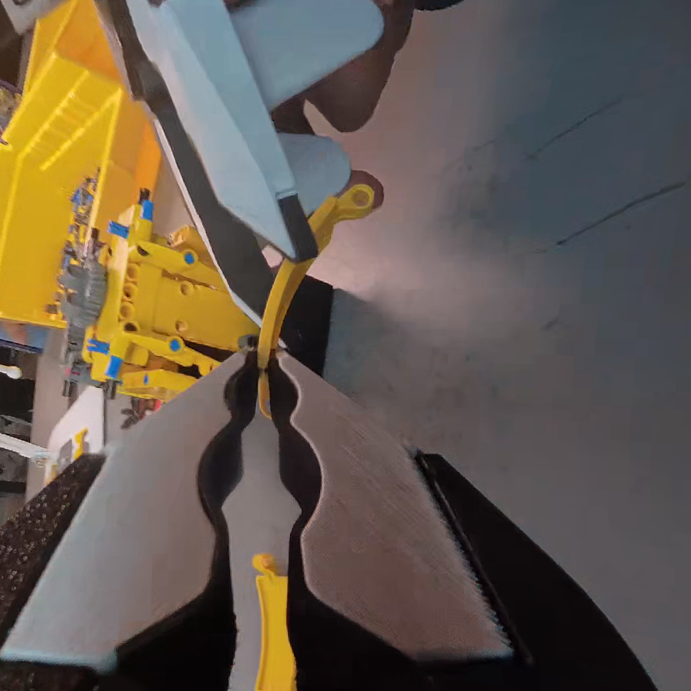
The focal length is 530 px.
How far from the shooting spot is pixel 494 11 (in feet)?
0.783

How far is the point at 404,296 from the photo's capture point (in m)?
0.233

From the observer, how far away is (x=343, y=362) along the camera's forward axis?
24.8 cm

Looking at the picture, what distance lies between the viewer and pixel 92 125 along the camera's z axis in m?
0.497

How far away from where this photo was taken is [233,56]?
0.127 m

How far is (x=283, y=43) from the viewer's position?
0.142m

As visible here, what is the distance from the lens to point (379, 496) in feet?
0.287

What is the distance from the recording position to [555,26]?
21.6cm
